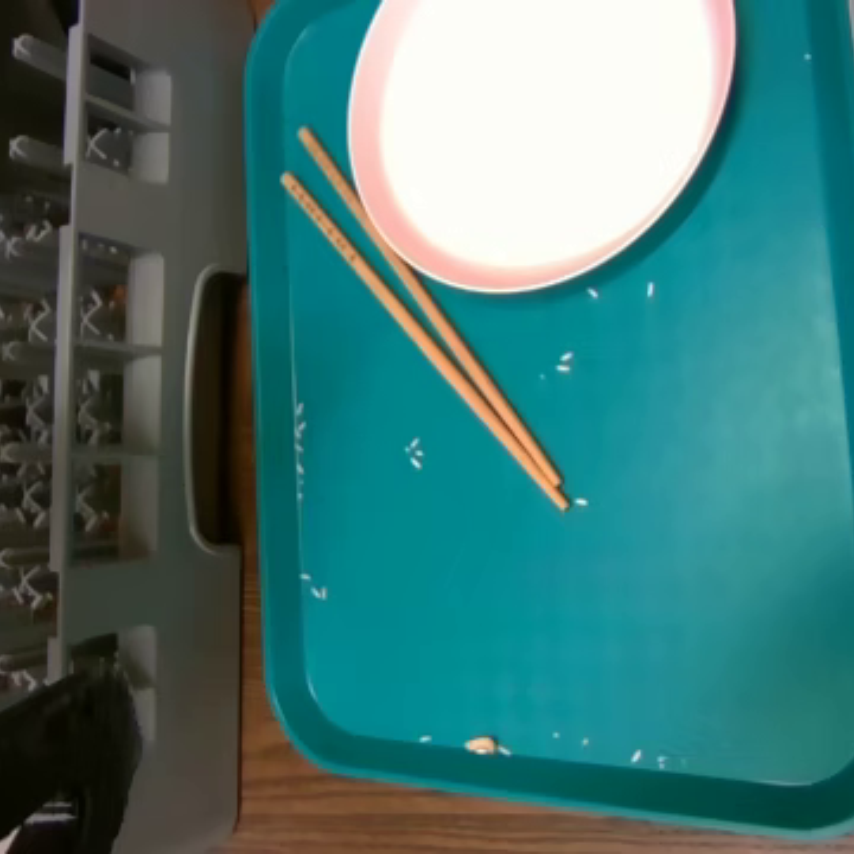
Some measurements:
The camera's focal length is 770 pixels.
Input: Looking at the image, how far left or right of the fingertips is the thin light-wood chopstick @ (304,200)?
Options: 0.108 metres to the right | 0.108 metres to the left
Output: 0.108 metres to the left
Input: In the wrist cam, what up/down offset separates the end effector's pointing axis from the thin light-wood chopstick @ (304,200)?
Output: 0.009 metres up.
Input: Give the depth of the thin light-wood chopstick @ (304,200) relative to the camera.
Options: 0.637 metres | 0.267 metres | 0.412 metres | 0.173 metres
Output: 0.412 metres
